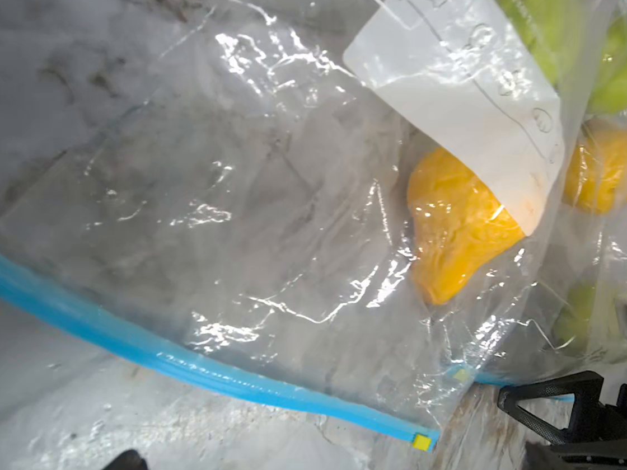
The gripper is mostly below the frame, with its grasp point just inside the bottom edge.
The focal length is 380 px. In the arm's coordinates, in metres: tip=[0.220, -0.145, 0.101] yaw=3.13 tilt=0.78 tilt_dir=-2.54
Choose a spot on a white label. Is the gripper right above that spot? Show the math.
White label: pixel (459, 78)
Where the gripper would land: (209, 370)
Offset right in the image ~ 0.089 m
Offset up in the image ~ 0.117 m
Image right, in the arm's axes = (cos(yaw), sin(yaw)) = (cos(3.13), sin(3.13)) = (-1.000, 0.012)
Image up, in the arm's axes = (-sin(yaw), cos(yaw)) = (-0.012, -1.000)
Move = offset right * image right + offset up * image up = 0.089 * (-1.000, 0.012) + 0.117 * (-0.012, -1.000) = (-0.090, -0.116) m
Target = tip + move = (0.220, -0.145) + (-0.090, -0.116) = (0.130, -0.261) m
Length of the move = sqrt((-0.090)**2 + (-0.116)**2) = 0.147 m
Lined up (within 0.02 m)? 0.147 >= 0.02, so no
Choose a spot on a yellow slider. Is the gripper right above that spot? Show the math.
Yellow slider: pixel (424, 442)
Where the gripper would land: (209, 370)
Offset right in the image ~ 0.143 m
Offset up in the image ~ -0.077 m
Image right, in the arm's axes = (cos(yaw), sin(yaw)) = (cos(3.13), sin(3.13)) = (-1.000, 0.012)
Image up, in the arm's axes = (-sin(yaw), cos(yaw)) = (-0.012, -1.000)
Move = offset right * image right + offset up * image up = 0.143 * (-1.000, 0.012) + (-0.077) * (-0.012, -1.000) = (-0.142, 0.079) m
Target = tip + move = (0.220, -0.145) + (-0.142, 0.079) = (0.078, -0.066) m
Length of the move = sqrt((-0.142)**2 + 0.079**2) = 0.162 m
Lined up (within 0.02 m)? 0.162 >= 0.02, so no
